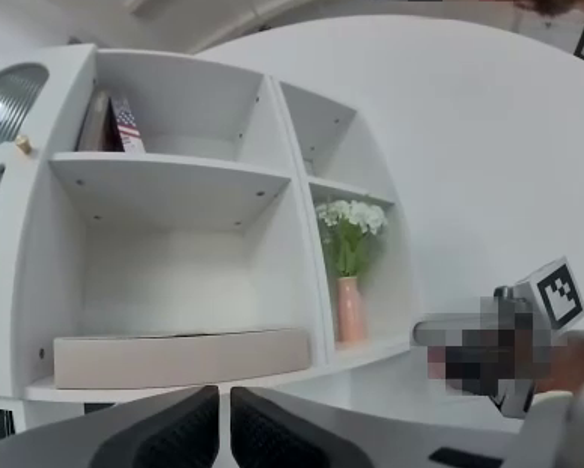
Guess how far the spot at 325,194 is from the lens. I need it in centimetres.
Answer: ~46 centimetres
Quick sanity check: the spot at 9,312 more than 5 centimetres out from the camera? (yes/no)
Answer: yes
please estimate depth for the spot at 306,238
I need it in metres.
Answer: ~0.37 metres
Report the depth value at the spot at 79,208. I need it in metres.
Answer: ~0.31 metres
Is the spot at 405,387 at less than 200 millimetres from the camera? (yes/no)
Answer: no
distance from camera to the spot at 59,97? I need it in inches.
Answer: ~9 inches
